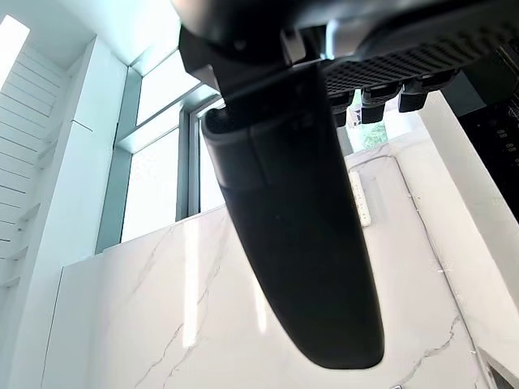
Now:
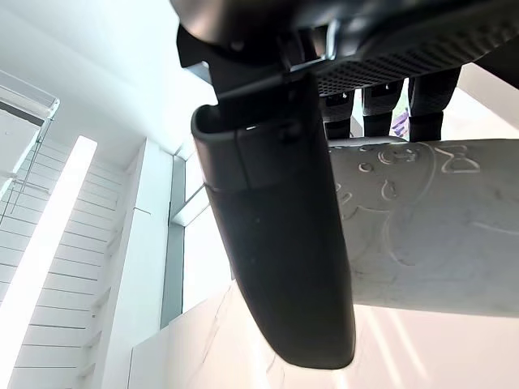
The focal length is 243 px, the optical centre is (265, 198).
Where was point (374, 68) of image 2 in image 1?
on the gripper
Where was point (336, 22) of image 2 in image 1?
on the gripper
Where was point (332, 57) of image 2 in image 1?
on the gripper
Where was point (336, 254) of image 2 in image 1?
on the gripper
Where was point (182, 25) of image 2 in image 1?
on the gripper
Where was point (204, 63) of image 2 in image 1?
on the gripper
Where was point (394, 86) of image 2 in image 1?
on the gripper
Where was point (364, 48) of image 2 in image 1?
on the gripper
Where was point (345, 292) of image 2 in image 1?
on the gripper
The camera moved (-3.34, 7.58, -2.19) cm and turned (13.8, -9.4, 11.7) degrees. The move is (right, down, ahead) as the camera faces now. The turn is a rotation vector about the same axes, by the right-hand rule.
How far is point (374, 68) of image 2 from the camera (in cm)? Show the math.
In image 1: it moves with the camera, so can't triangulate
Depth by eye ≈ 5.7 cm
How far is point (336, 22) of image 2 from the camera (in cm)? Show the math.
In image 1: it moves with the camera, so can't triangulate
Depth by eye ≈ 4.3 cm
